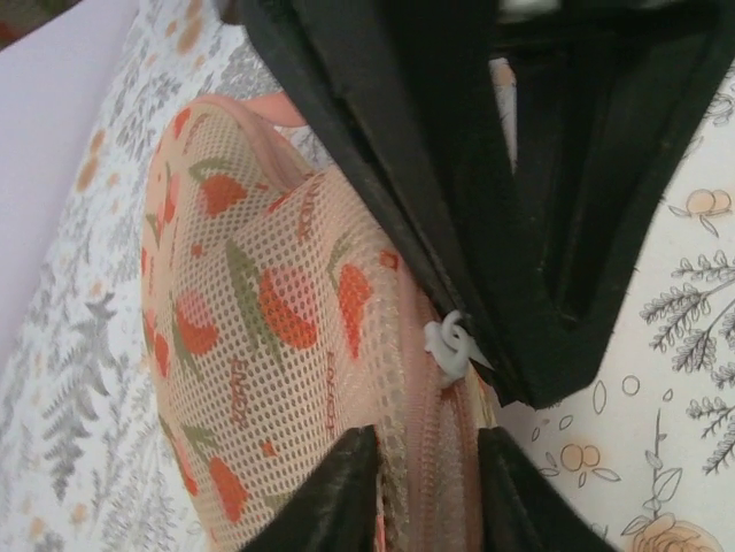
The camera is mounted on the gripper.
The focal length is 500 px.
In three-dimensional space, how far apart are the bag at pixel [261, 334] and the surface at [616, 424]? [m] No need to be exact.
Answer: around 0.12 m
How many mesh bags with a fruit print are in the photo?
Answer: There is one mesh bag with a fruit print.
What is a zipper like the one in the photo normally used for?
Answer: It is used to open and close something, such as a bag or pouch.
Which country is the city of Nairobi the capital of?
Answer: Nairobi is the capital of Kenya.
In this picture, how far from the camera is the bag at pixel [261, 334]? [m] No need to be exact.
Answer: around 0.15 m
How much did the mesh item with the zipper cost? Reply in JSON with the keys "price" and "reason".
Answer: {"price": null, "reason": "The photo doesn't show what it cost, so I can't tell."}
